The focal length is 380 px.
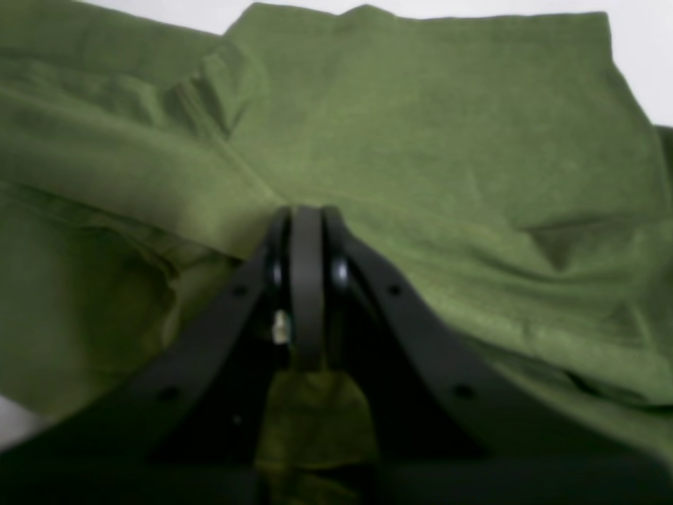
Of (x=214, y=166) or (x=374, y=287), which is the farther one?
(x=214, y=166)

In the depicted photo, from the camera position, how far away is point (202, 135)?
140 mm

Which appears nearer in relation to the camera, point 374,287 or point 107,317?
point 374,287

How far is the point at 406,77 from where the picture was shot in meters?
0.16

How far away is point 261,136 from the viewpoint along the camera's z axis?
143 millimetres

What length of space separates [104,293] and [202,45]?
4.25 inches

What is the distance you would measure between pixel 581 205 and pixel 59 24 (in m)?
0.23

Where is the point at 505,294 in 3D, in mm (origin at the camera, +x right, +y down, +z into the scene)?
(55, 14, 129)

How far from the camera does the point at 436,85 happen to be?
6.14 inches

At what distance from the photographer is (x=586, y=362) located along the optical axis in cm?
12.0

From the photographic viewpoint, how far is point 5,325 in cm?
12.7

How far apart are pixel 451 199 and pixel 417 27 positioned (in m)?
0.08

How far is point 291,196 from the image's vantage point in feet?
0.45

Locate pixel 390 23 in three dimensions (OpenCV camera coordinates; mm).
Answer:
(22, -96, 162)

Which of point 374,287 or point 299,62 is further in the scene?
point 299,62

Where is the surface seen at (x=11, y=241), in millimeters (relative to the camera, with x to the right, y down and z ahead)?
(-123, -4, 138)

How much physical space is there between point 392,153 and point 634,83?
0.12 m

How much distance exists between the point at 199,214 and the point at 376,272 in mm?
70

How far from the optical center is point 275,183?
13.8 centimetres

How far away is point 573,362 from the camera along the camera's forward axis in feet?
0.39

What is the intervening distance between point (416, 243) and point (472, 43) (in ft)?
0.31
